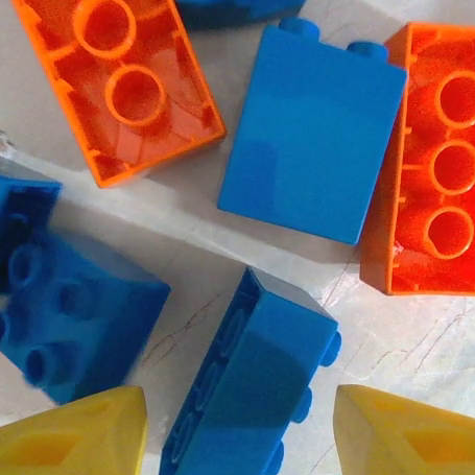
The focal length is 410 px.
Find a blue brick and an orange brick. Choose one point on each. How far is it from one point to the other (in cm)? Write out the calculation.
Blue brick: at (276, 334), depth ≈ 8.9 cm
Orange brick: at (437, 230), depth ≈ 10.8 cm
Difference across the image ≈ 5.0 cm
Depth difference = 10.8 - 8.9 = 1.9 cm
Distance = √(difference across the image² + depth difference²) = √(5.0² + 1.9²) = 5.3 cm
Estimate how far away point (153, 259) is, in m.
0.117
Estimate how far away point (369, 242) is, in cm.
11.3
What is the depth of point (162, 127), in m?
0.099
